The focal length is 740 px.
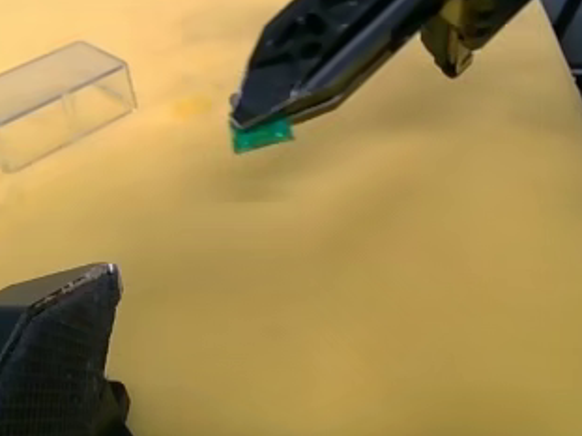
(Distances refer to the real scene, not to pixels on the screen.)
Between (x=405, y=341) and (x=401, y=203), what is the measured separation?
6.5cm

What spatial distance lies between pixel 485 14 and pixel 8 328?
0.190 m

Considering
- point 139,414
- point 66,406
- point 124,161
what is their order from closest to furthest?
1. point 66,406
2. point 139,414
3. point 124,161

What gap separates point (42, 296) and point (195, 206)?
18.5cm

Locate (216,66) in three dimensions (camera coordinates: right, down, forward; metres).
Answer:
(-0.035, -0.071, 0.350)

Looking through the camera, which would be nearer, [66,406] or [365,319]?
[66,406]

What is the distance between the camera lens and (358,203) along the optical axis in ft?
0.859

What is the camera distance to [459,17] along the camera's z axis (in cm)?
22.6

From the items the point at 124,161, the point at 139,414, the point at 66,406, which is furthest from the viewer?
the point at 124,161

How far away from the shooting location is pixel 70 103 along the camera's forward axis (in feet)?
1.054

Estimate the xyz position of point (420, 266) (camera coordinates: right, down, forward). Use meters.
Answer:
(0.041, 0.016, 0.234)

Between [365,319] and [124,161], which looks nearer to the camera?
[365,319]

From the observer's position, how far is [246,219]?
25.8 cm

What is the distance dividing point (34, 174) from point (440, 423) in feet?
0.604

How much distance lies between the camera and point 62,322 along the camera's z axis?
83 mm

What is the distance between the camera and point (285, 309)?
0.733ft

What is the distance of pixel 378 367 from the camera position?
0.205 metres

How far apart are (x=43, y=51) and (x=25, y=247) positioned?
0.149 metres

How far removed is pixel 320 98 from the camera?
8.60 inches

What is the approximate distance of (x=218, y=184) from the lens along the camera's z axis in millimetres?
276

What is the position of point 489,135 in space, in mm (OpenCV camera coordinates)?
(80, -33, 295)

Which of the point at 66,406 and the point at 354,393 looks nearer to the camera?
the point at 66,406
